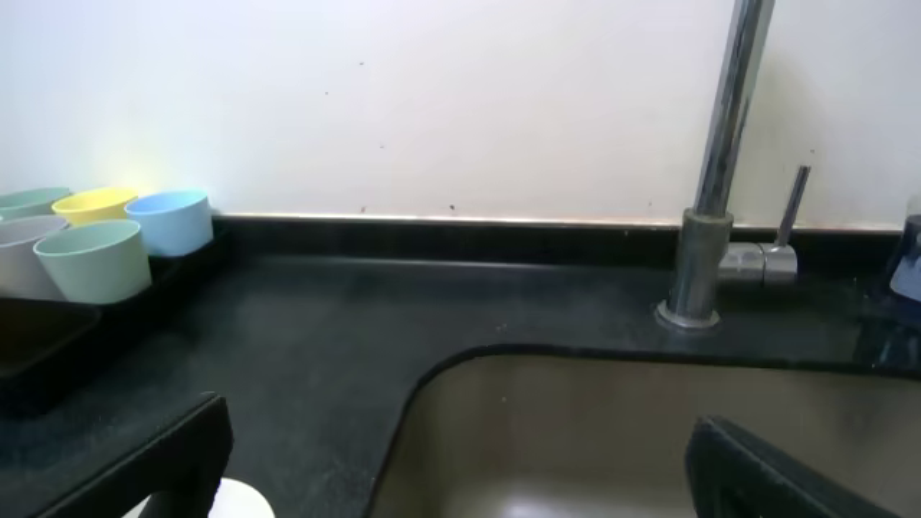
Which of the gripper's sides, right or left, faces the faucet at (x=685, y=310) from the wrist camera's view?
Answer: right
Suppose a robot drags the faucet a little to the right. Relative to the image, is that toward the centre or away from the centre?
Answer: away from the centre
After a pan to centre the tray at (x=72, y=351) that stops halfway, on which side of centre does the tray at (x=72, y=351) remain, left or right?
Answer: left
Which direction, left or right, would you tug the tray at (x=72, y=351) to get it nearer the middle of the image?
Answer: right
